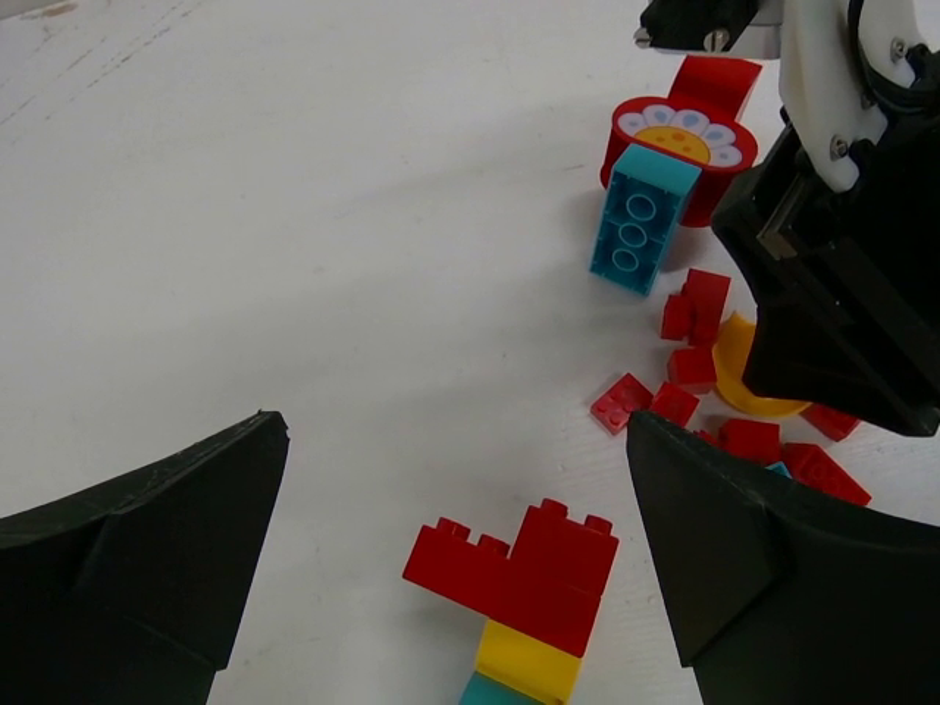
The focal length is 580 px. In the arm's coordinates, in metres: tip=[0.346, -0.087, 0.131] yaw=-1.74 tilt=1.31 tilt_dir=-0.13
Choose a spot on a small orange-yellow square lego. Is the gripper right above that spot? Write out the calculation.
Small orange-yellow square lego: pixel (514, 660)
Spot straight below the gripper: (504, 502)
Offset right in the image: about 0.008 m
Offset up in the image: about -0.059 m
Image right, in the arm's axes = (cos(yaw), sin(yaw)) = (cos(-1.74), sin(-1.74)) = (-0.168, -0.986)
Image up, in the arm's axes = (-sin(yaw), cos(yaw)) = (0.986, -0.168)
Move = offset right * image right + offset up * image up = 0.008 * (-0.168, -0.986) + (-0.059) * (0.986, -0.168) = (-0.060, 0.002) m
Target = tip + move = (0.346, -0.087) + (-0.060, 0.002) = (0.286, -0.085) m
Distance to move = sqrt((-0.060)^2 + 0.002^2) = 0.060 m
Lined up (within 0.02 m)? 0.060 >= 0.02, so no
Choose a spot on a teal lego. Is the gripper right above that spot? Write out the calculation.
Teal lego: pixel (651, 187)
Spot straight below the gripper: (504, 502)
Offset right in the image: about 0.070 m
Offset up in the image: about 0.111 m
Image right, in the arm's axes = (cos(yaw), sin(yaw)) = (cos(-1.74), sin(-1.74)) = (-0.168, -0.986)
Image up, in the arm's axes = (-sin(yaw), cos(yaw)) = (0.986, -0.168)
Move = offset right * image right + offset up * image up = 0.070 * (-0.168, -0.986) + 0.111 * (0.986, -0.168) = (0.098, -0.088) m
Target = tip + move = (0.346, -0.087) + (0.098, -0.088) = (0.444, -0.175) m
Distance to move = sqrt(0.098^2 + (-0.088)^2) = 0.132 m
Lined up (within 0.02 m)? 0.132 >= 0.02, so no
